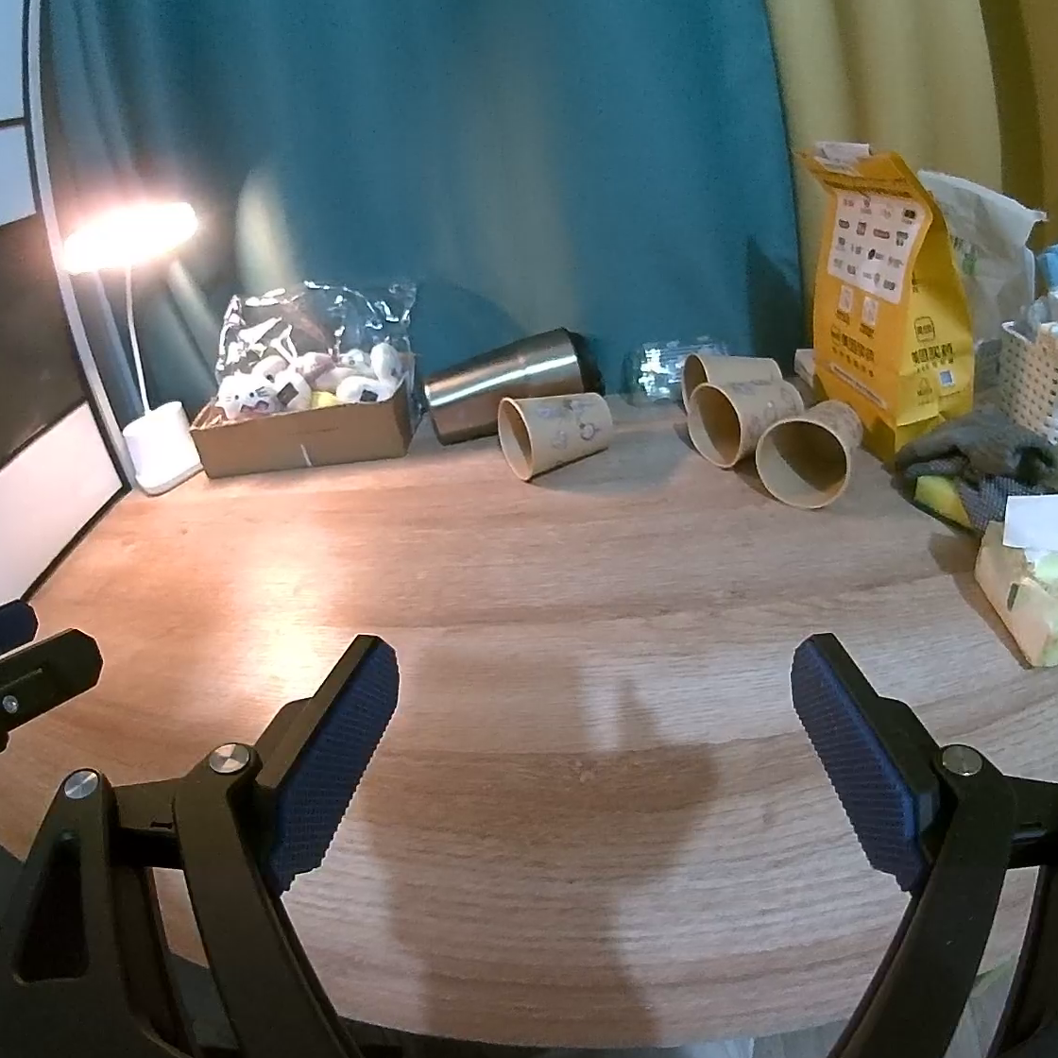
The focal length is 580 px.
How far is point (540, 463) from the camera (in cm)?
47.7
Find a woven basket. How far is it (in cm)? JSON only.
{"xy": [1051, 392], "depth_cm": 34.0}
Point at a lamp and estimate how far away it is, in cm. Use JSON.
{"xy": [132, 234], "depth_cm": 42.1}
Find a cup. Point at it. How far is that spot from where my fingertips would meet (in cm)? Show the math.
Where the fingertips would meet: pixel (598, 641), depth ≈ 12.9 cm
Cup: pixel (547, 431), depth ≈ 47.1 cm
Ahead = object depth − fingertip depth = 47.1 − 12.9 = 34.2 cm
Right of the fingertips ≈ -3.9 cm
Down from the fingertips ≈ -7.7 cm
Total distance = √(ahead² + right² + down²) = √(34.2² + (-3.9)² + (-7.7)²) = 35.3 cm
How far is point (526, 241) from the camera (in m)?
0.565
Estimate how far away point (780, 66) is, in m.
0.465
